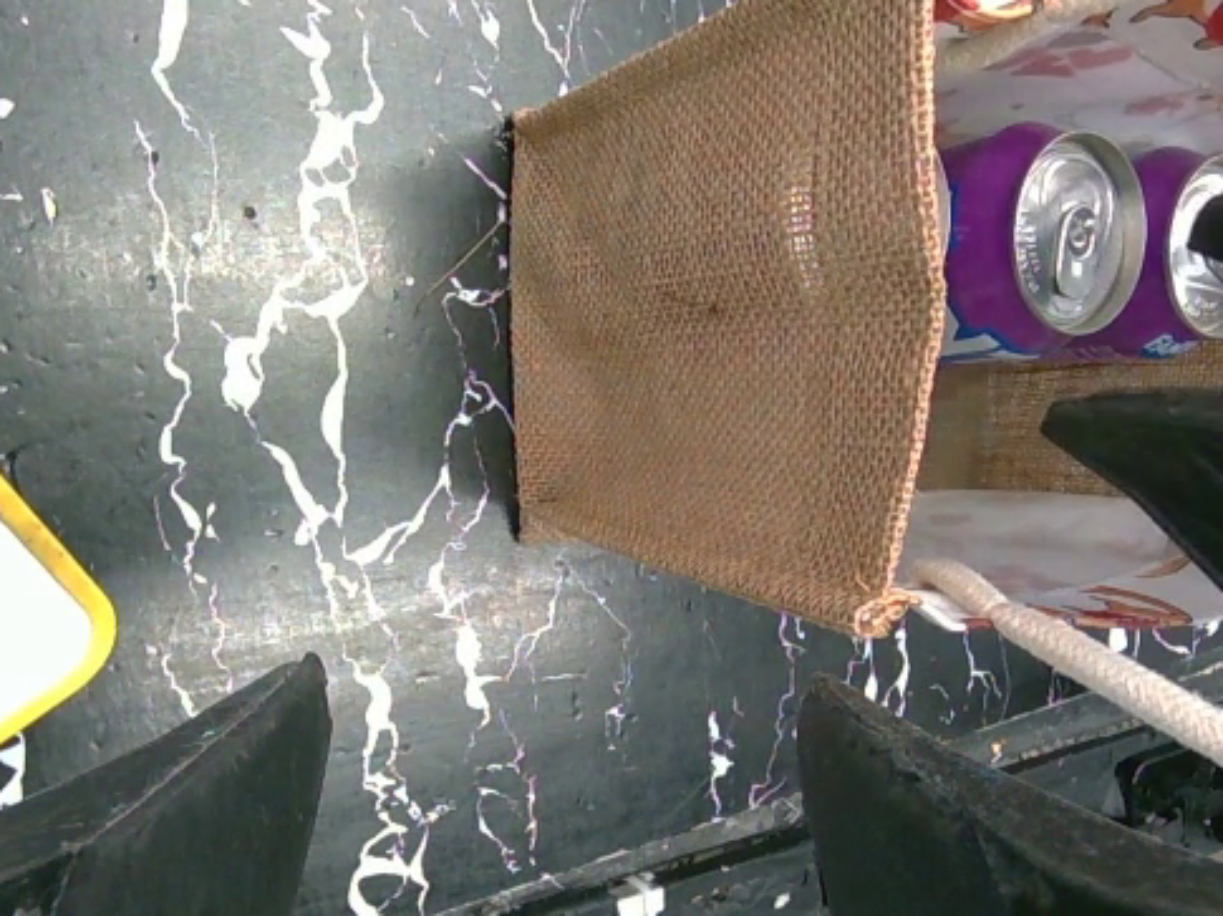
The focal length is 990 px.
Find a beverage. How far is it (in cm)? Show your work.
Location: (1050, 225)
Endpoints: (1042, 127), (1042, 354)
Size in pixels = 354 - 127 = 227 px
Physical size ≈ 6.0 cm
Distance from the camera = focal length × physical size / size in pixels = 990 × 6.0 / 227 = 26.2 cm
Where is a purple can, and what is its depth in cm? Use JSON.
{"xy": [1188, 301], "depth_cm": 29.1}
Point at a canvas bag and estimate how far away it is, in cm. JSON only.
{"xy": [730, 314], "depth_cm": 23.0}
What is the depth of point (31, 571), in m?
0.223
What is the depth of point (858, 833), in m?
0.116
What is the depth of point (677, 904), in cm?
38.5
